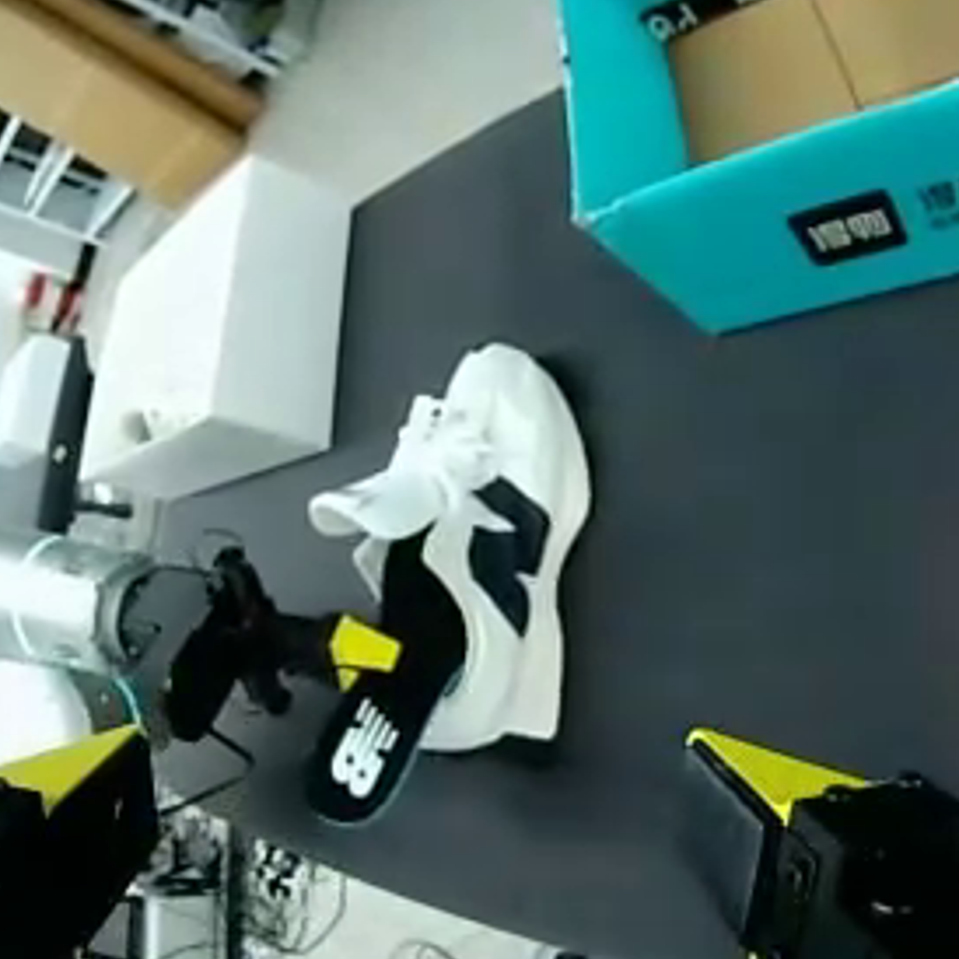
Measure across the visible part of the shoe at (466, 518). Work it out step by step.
Real span ≈ 22.6 cm
Edge pixels: (413, 409), (558, 704)
Apparent span = √((558 - 413)² + (704 - 409)²) = 329 px
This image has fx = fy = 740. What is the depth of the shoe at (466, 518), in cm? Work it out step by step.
Distance = focal length · real span / apparent span = 740 · 22.6 / 329 = 50.8 cm
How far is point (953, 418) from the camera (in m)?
0.33
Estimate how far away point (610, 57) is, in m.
0.43
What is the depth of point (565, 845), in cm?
44.9
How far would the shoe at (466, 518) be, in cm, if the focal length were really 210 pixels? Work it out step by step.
Distance = focal length · real span / apparent span = 210 · 22.6 / 329 = 14.4 cm
